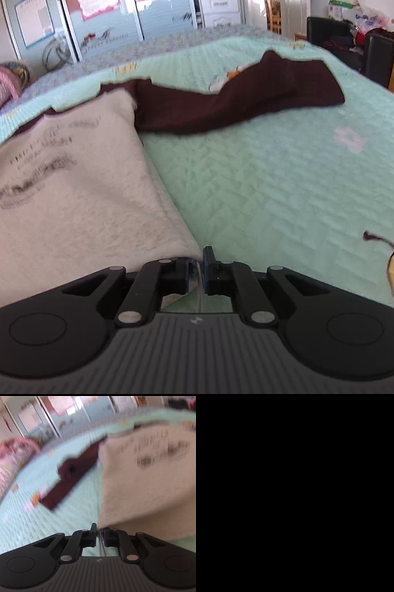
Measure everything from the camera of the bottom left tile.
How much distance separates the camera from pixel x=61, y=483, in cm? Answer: 31.7
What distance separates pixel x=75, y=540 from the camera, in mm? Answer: 82
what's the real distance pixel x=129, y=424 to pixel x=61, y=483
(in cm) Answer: 56.7
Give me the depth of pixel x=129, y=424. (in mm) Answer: 580
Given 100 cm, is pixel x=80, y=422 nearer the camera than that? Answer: No
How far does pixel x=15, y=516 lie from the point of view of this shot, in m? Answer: 0.323
